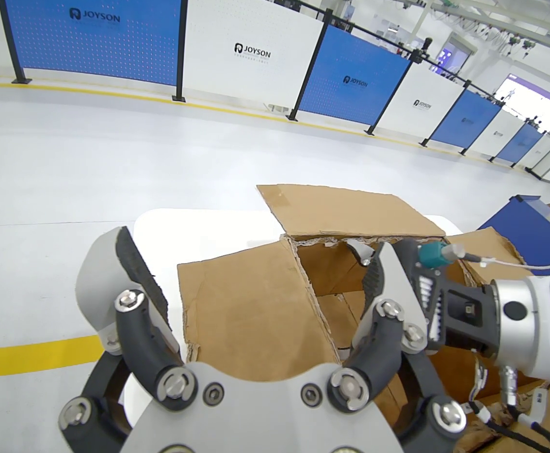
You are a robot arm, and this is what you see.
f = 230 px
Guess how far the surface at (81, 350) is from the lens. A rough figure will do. 738 millimetres
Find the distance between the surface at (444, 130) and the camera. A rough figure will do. 4555 millimetres
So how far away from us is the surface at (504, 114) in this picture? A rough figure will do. 4795 millimetres
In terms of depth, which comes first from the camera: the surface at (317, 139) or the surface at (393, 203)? The surface at (393, 203)
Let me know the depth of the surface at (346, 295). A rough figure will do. 436 millimetres
